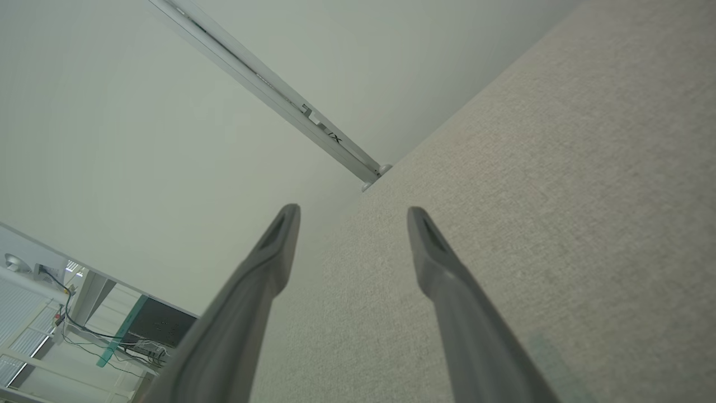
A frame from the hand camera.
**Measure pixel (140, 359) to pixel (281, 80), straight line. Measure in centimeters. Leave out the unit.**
195.7

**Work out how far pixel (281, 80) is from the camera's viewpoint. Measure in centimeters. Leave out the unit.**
63.1

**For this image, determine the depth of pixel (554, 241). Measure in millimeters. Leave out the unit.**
168

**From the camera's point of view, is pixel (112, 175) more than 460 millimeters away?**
Yep.

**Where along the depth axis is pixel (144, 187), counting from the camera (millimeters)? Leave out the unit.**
792

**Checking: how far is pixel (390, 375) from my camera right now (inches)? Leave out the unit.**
7.8

